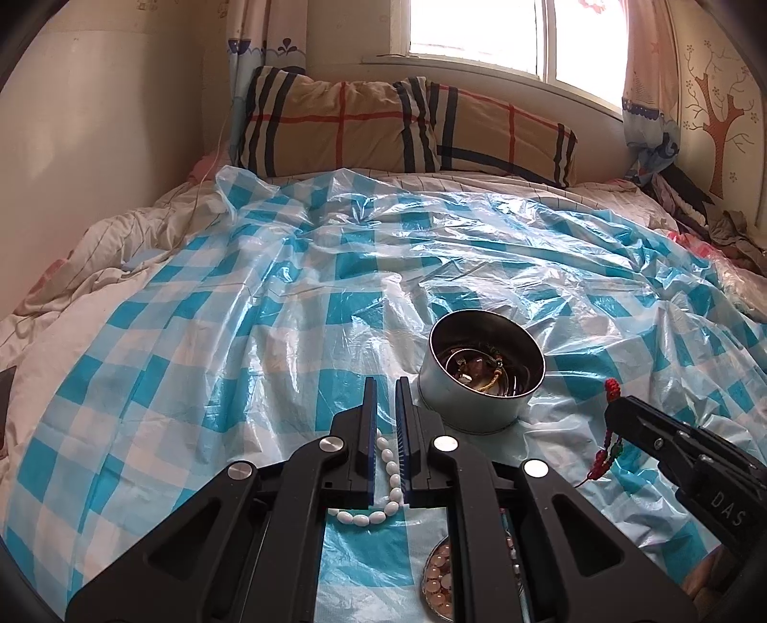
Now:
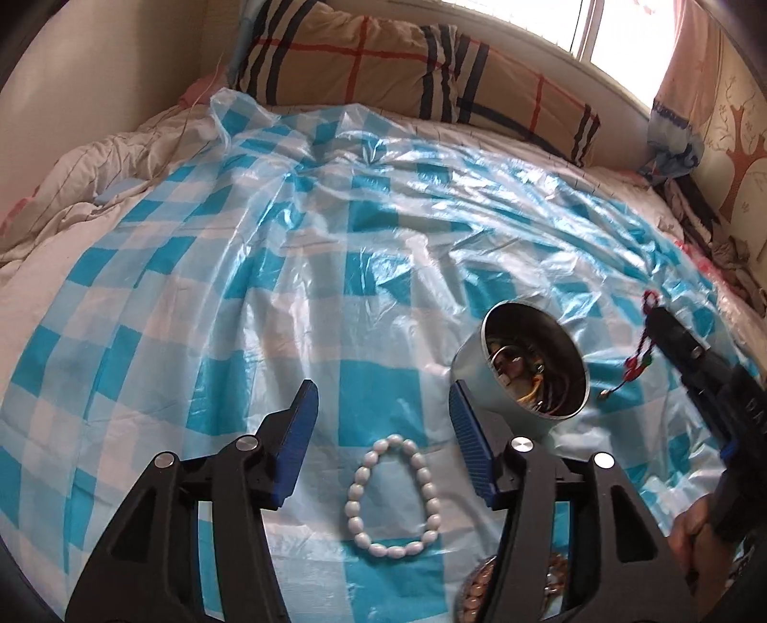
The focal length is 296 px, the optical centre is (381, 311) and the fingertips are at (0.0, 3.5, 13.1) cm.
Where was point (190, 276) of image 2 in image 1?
[207, 319]
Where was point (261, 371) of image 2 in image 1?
[260, 382]
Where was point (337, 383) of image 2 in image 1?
[316, 386]
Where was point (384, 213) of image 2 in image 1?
[365, 260]
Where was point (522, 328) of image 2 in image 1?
[481, 334]
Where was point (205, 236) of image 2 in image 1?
[219, 291]
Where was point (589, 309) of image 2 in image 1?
[560, 310]
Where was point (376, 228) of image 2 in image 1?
[358, 273]
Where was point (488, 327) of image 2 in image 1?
[436, 336]
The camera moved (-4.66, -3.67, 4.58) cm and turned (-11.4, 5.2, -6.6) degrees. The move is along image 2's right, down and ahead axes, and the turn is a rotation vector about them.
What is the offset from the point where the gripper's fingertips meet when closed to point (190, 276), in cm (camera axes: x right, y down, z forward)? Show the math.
Same point in image 1: (207, 319)
Lens distortion: too large to triangulate
Depth: about 20.3 cm
Right of the camera: about -15.5 cm
Down from the camera: about -2.9 cm
Offset = (right, down, depth) - fingertips = (-15.5, -2.9, 20.3) - (0.0, 3.5, 13.1) = (-15.5, -6.4, 7.2) cm
Would the fingertips close on that exact spot? no
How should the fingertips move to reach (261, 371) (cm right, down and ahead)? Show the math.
Same point in image 1: (260, 382)
Lens distortion: small
With the camera's turn undone = (260, 382) rotated by (11.4, -5.2, 6.6) degrees = (226, 308)
Disparity in y = 308 - 371 = -63 px
Pixels from centre = 308 - 311 = -3 px
Depth = (focal length * move down - pixels from centre * move ahead) / disparity = (296 * (-3.67) - (-3) * 4.58) / (-63) = (-1086.32 - (-13.74)) / (-63) = -1072.58 / (-63) = 17.0 cm
Right of the camera: about -7.4 cm
Down from the camera: about 3.7 cm
Offset = (right, down, depth) - fingertips = (-7.4, 3.7, 17.0) - (0.0, 3.5, 13.1) = (-7.4, 0.2, 3.9) cm
Would the fingertips close on that exact spot? no
